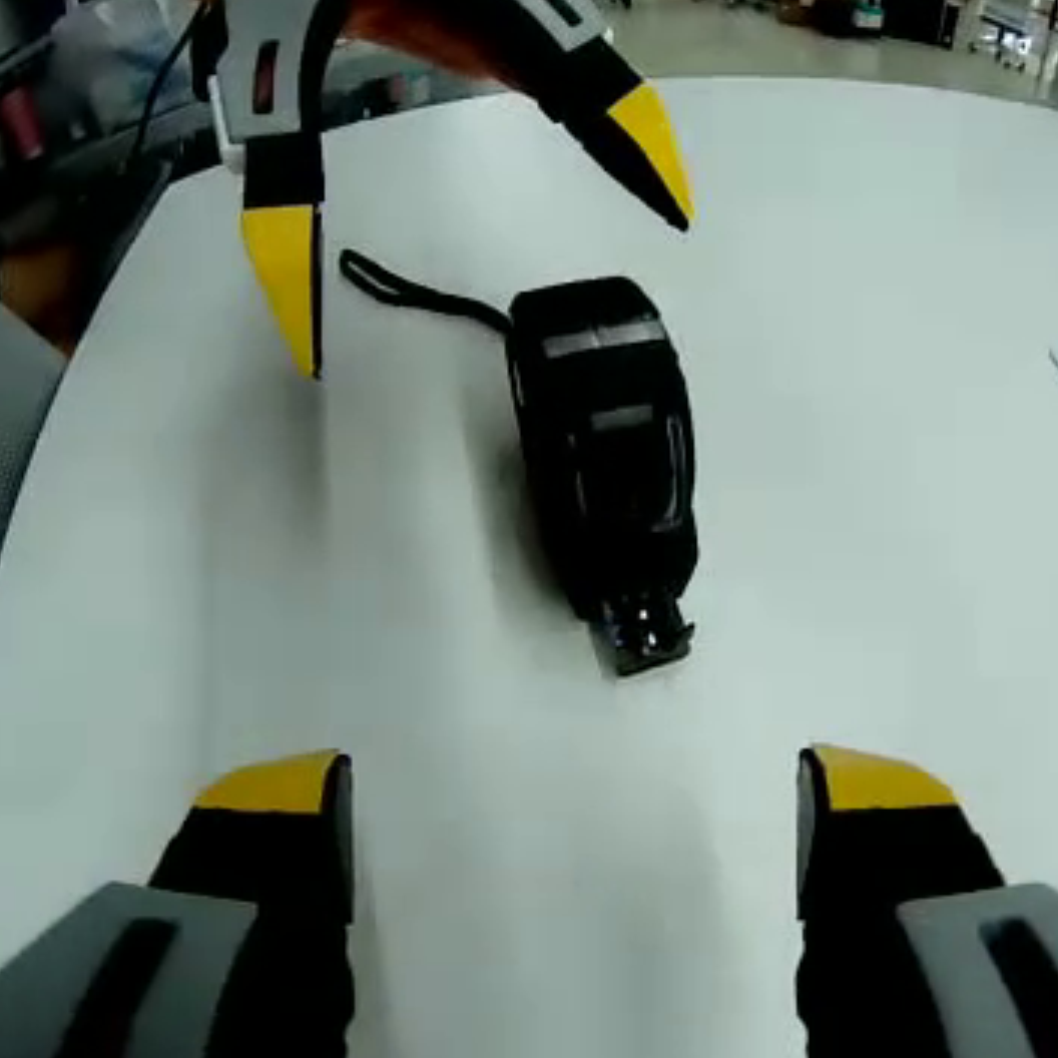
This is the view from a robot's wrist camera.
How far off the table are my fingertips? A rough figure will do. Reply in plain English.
The drop is 0.06 m.
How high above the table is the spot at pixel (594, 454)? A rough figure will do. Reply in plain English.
Its height is 0.07 m.
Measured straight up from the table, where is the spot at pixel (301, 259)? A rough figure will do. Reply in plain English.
Its height is 0.11 m.
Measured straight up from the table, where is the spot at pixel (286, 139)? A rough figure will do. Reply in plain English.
It's 0.14 m up.
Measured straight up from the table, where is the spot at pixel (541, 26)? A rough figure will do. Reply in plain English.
Its height is 0.15 m.
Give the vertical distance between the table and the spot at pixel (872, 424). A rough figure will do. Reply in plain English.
It's 0.00 m up.
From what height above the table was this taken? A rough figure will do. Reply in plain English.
The camera is at 0.19 m.
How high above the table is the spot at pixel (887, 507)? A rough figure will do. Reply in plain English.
It's 0.00 m up.
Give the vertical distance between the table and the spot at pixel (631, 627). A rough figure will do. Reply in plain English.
Its height is 0.02 m.
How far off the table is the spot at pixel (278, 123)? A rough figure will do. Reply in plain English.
Its height is 0.14 m.
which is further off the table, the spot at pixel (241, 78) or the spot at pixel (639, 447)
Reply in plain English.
The spot at pixel (241, 78) is higher.
